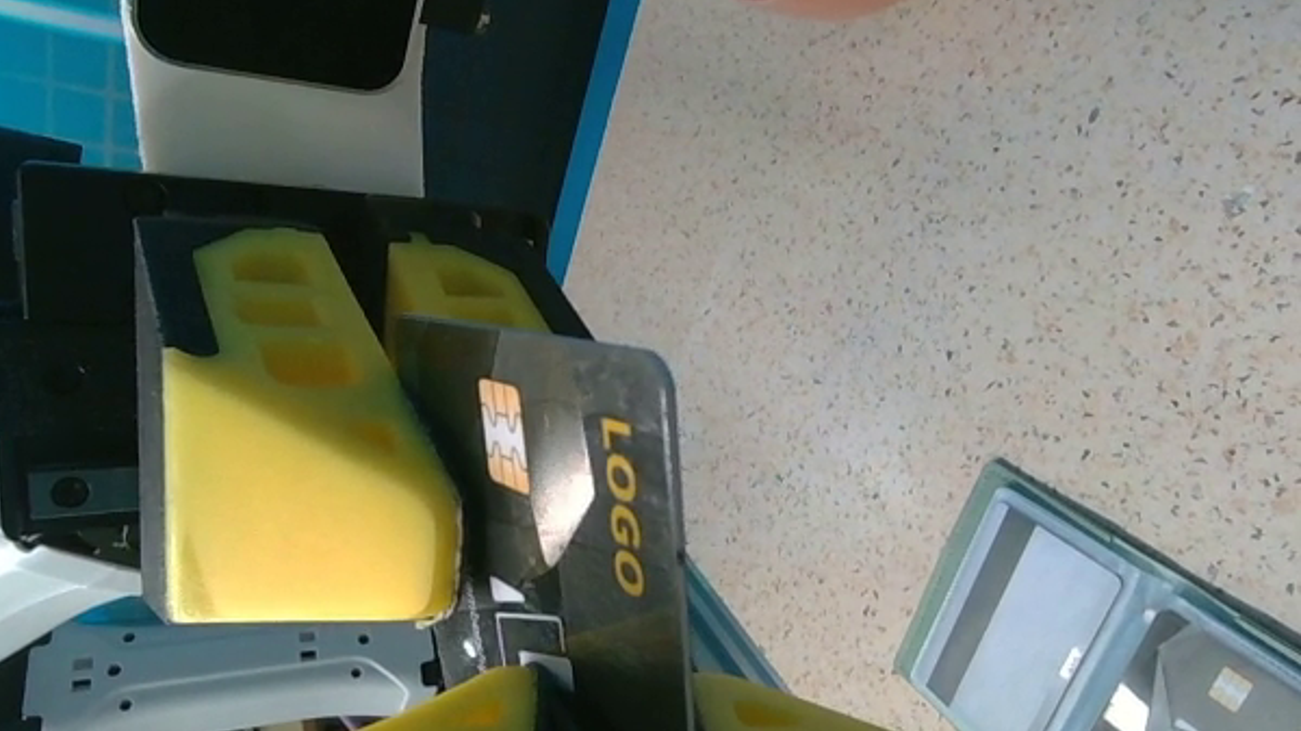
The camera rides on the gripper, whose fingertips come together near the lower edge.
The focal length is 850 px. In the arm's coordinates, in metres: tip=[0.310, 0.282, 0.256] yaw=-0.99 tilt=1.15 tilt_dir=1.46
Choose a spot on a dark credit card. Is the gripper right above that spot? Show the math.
Dark credit card: pixel (551, 430)
Spot straight below the gripper: right of the picture
Gap right in the picture ≈ 0.014 m (measured in the arm's xy plane; from this camera angle, the point appears left of the landing spot)
Gap up in the picture ≈ 0.029 m
Picture right, in the arm's axes = (cos(yaw), sin(yaw)) = (cos(-0.99), sin(-0.99)) = (0.549, -0.836)
Picture up, in the arm's axes = (-sin(yaw), cos(yaw)) = (0.836, 0.549)
Move = gap right · picture right + gap up · picture up = 0.014 · (0.549, -0.836) + 0.029 · (0.836, 0.549) = (0.032, 0.004) m
New position = tip + move = (0.310, 0.282) + (0.032, 0.004) = (0.342, 0.286) m
Length of the move = √(0.032² + 0.004²) = 0.032 m
Lined up (within 0.02 m)? 0.032 ≥ 0.02, so no
